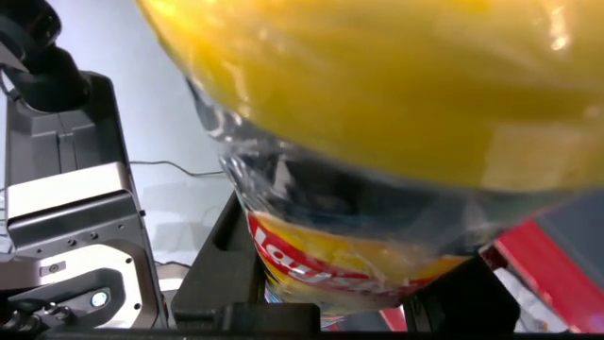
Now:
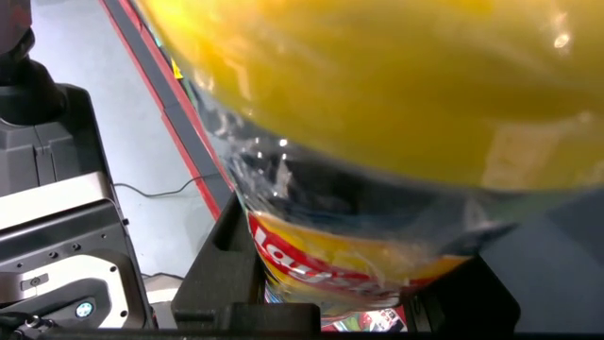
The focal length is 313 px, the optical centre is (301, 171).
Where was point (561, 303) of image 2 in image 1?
out of view
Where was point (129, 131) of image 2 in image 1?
[174, 111]
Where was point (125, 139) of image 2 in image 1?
[170, 118]
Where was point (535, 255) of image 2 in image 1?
out of view
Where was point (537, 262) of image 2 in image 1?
out of view
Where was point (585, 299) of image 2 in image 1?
out of view
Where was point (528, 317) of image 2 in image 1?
out of view
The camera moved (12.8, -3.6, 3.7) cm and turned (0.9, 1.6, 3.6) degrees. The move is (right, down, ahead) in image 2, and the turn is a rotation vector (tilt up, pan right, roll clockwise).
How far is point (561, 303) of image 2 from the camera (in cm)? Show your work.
In image 1: out of view, so can't triangulate
Depth ≈ 24.1 cm
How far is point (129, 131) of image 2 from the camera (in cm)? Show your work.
In image 1: (174, 111)
Lens distortion: small
Corrected for the turn = (174, 111) rotated by (-0.9, -1.6, -3.6) degrees = (161, 124)
Parallax in x = 161 − 129 = 32 px
Pixels from centre = 161 − 301 = -140 px
Depth = (focal length × move right − pixels from centre × move ahead) ÷ parallax = (313 × 12.8 − (-140) × 3.7) ÷ 32 = (4006.4 − (-518)) ÷ 32 = 4524.4 ÷ 32 = 141.4 cm
